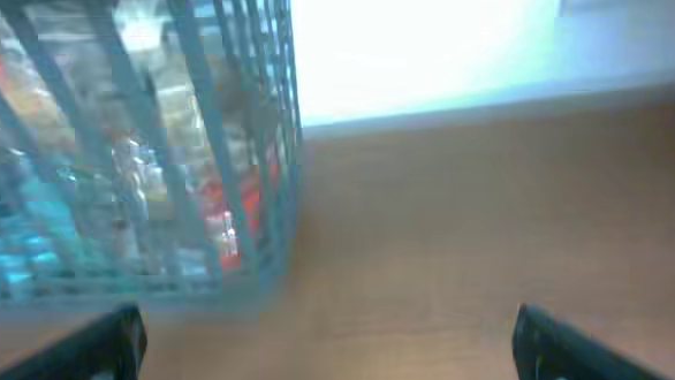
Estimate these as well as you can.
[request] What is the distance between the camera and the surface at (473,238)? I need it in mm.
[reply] 370
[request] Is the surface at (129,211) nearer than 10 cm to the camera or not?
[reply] no
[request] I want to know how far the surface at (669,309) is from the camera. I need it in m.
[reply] 0.286
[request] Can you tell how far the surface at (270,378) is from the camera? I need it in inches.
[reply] 10.8
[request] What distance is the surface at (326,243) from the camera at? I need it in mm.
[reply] 388
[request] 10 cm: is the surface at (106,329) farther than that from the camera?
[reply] no
